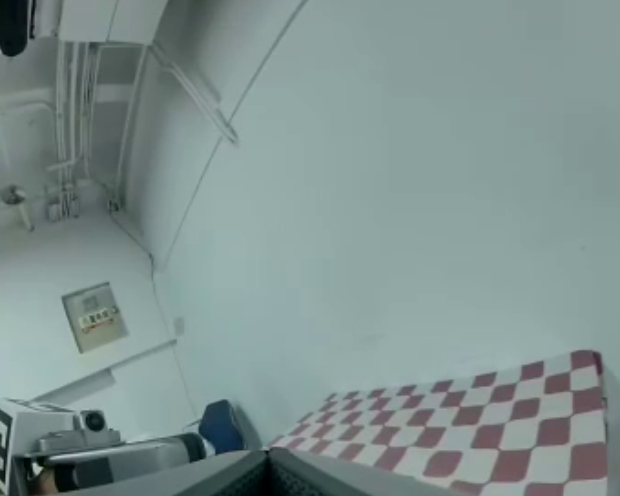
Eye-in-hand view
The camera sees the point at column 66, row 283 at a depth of 1.403 metres.
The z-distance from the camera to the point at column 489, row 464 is 0.349 metres.
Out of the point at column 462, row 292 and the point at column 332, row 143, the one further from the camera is the point at column 332, row 143.
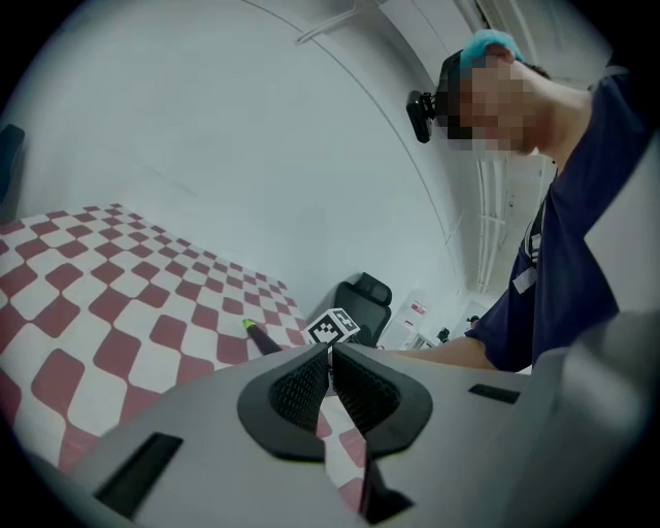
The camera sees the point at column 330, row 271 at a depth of 0.936 metres.
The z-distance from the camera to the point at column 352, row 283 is 1.041 metres.
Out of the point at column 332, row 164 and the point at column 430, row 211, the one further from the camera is the point at column 430, row 211.
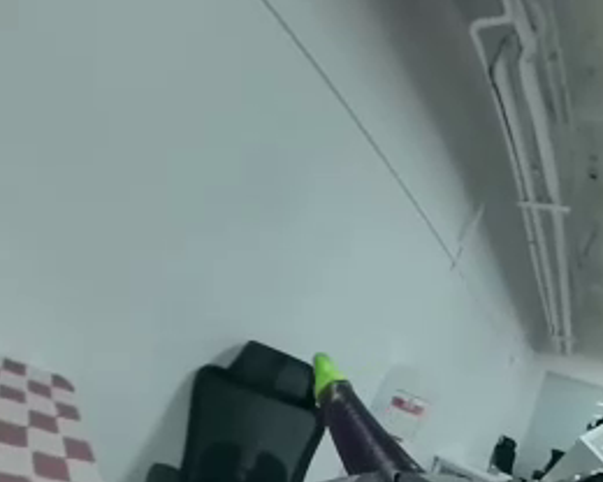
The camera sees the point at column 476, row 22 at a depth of 1.068 metres.
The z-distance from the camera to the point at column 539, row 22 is 1.057 metres.
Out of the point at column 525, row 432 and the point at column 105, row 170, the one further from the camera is the point at column 525, row 432.
